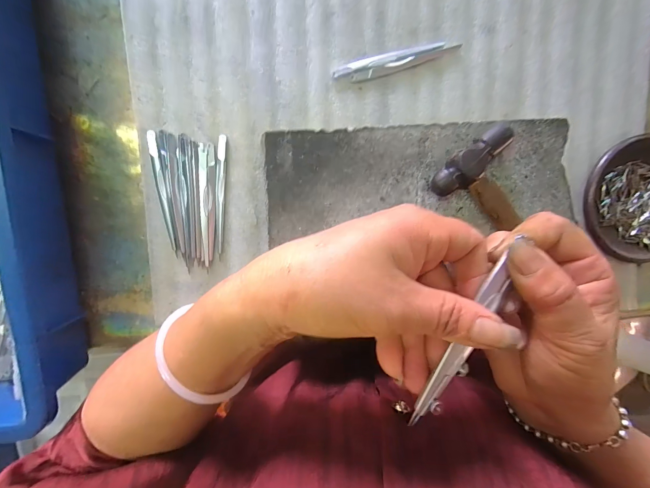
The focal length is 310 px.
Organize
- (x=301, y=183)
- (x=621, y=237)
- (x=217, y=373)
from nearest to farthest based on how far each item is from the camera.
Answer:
(x=217, y=373) → (x=301, y=183) → (x=621, y=237)

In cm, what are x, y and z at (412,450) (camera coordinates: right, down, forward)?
(5.4, 12.7, 19.4)

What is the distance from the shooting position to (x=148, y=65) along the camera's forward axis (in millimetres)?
263

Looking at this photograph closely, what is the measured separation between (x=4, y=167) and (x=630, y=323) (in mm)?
1337

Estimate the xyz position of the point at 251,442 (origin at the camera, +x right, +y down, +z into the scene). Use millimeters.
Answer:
(-53, 142, 225)

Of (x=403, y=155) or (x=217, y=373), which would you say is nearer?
(x=217, y=373)

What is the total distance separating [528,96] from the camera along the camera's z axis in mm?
287

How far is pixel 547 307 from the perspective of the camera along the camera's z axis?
14.6cm

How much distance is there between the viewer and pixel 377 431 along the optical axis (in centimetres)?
20.3

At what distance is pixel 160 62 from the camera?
0.867 ft

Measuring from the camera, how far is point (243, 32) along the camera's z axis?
0.266 metres

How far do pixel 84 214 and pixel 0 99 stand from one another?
0.101 m

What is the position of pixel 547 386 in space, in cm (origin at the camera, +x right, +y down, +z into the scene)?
(11.6, 7.4, 16.3)

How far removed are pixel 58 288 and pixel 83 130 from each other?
134mm

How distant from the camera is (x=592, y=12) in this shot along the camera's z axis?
285mm

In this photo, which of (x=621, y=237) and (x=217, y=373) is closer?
(x=217, y=373)

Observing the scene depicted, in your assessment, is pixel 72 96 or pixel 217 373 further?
pixel 72 96

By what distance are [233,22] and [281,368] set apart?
0.308 meters

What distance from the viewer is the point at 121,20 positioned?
25.9 centimetres

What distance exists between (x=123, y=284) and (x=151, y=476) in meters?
0.162

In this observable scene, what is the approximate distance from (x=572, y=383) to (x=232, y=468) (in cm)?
20.5

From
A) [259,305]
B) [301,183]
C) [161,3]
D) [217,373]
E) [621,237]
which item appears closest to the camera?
[259,305]

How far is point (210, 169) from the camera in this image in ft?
0.902
